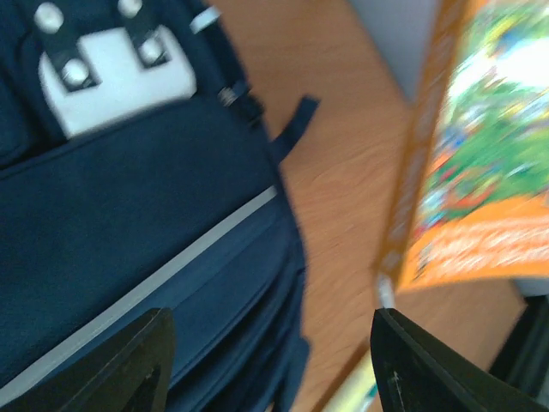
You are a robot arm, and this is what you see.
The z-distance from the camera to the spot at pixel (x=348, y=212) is 0.411 m.
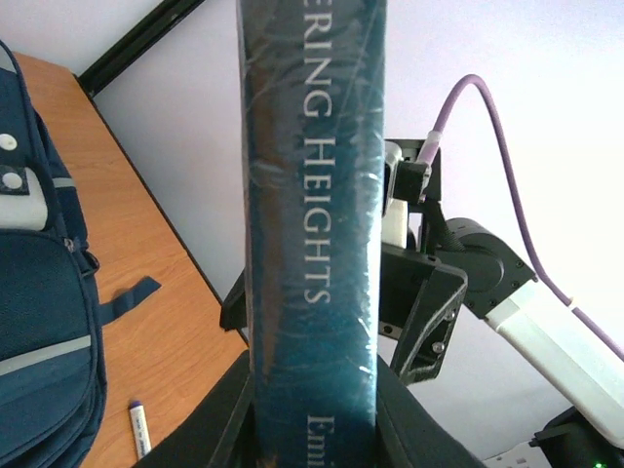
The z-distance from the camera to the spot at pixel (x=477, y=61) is 0.582 m.
